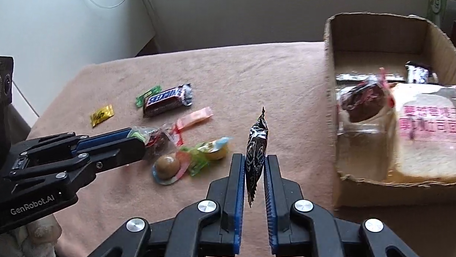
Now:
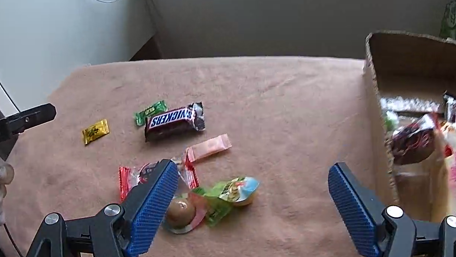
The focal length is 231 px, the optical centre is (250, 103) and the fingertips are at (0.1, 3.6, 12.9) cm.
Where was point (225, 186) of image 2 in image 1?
[202, 143]
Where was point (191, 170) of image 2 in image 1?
[178, 134]
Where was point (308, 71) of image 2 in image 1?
[282, 54]
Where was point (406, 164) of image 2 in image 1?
[358, 120]
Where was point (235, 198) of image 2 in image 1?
[210, 149]
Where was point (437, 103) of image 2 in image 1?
[400, 73]
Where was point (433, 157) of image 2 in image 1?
[383, 113]
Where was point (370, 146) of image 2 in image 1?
[331, 110]
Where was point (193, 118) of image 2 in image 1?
[183, 96]
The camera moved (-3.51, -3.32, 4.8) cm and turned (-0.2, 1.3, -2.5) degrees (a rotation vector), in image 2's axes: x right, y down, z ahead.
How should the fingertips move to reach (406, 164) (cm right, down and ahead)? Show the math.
Match in image 1: (358, 120)
Lens distortion: too large to triangulate
Depth: about 16.4 cm
Right of the camera: about 13.6 cm
Down from the camera: about 5.3 cm
From the fingertips = (right, down, depth) - fingertips = (13.6, 5.3, 16.4) - (0.1, 3.6, 12.9) = (13.5, 1.7, 3.5) cm
Is that point where the fingertips would close? no
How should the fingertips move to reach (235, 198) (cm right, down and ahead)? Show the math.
Match in image 1: (210, 149)
Lens distortion: too large to triangulate
Depth: about 17.6 cm
Right of the camera: about -1.2 cm
Down from the camera: about 7.7 cm
From the fingertips = (right, down, depth) - fingertips = (-1.2, 7.7, 17.6) - (0.1, 3.6, 12.9) = (-1.3, 4.1, 4.7) cm
Is that point where the fingertips would close? no
